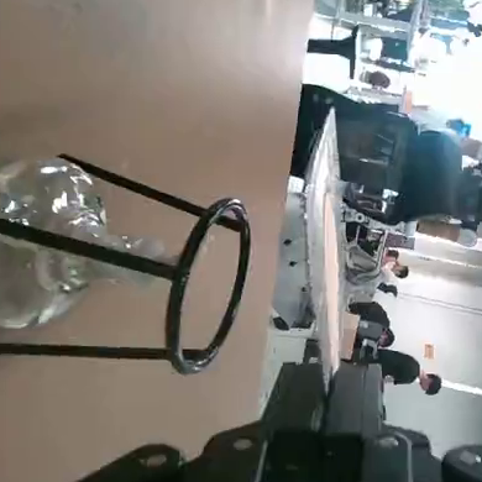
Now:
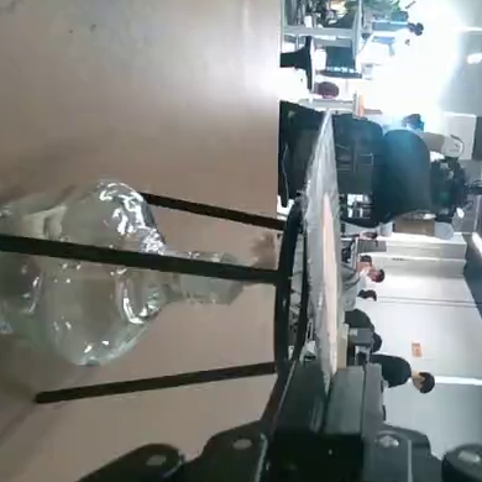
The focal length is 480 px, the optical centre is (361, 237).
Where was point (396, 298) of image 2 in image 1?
[415, 297]
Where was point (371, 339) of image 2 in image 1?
[381, 334]
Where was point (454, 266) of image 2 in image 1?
[480, 274]
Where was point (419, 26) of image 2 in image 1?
[479, 27]
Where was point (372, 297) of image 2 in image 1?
[393, 292]
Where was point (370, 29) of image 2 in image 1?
[428, 24]
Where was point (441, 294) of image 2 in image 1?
[462, 300]
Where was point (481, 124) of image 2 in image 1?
out of view
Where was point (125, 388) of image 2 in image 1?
[53, 352]
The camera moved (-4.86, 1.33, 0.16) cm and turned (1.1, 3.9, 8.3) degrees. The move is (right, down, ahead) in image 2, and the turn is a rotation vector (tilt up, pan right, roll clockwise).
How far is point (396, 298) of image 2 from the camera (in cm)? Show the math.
In image 1: (415, 297)
Lens distortion: small
Corrected for the turn = (415, 297) rotated by (-1.1, -3.9, -8.3) degrees = (391, 300)
Shift in x = 391 − 396 = -5 px, too small to triangulate
Depth ≈ 681.4 cm
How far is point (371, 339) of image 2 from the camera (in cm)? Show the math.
In image 1: (381, 334)
Lens distortion: small
Corrected for the turn = (381, 334) rotated by (-1.1, -3.9, -8.3) degrees = (363, 342)
Shift in x = 363 − 371 = -8 px, too small to triangulate
Depth ≈ 285.1 cm
